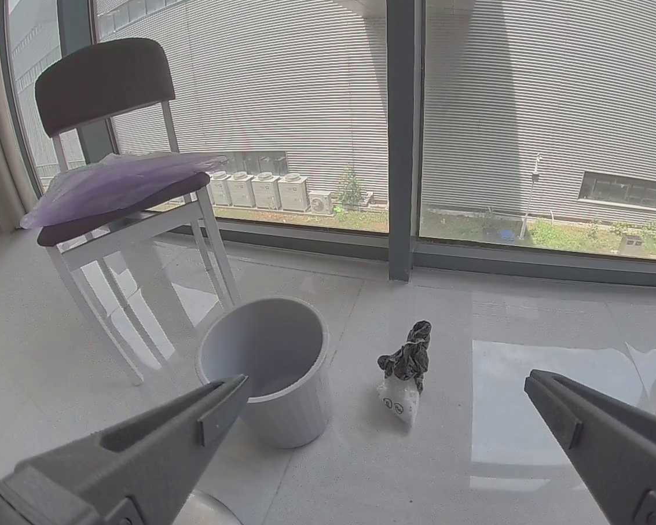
Q1. What is the distance between the camera and the point at (238, 8)?
A1. That's 775 millimetres.

Q2. The point at (567, 218) — depth?
A2. 754 millimetres or so.

Q3. Under 1000 millimetres from the camera, the point at (203, 194)? Write 1 for yes and 0 for no.
A3. 1

Q4. What is the depth value of the point at (539, 455)?
A4. Depth: 441 millimetres.

Q5. How far into the scene is the point at (600, 229), counting from the camera?
A5. 719 millimetres or so.

Q6. What's the depth to the point at (361, 257)?
A6. Maybe 1050 millimetres.

Q7. Is the separation between the point at (278, 180) and the camera under 2000 millimetres? Write 1 for yes and 0 for no.
A7. 1

Q8. Find the real distance, not the image one, between the point at (539, 455) and the point at (238, 8).
A8. Just about 1433 millimetres.

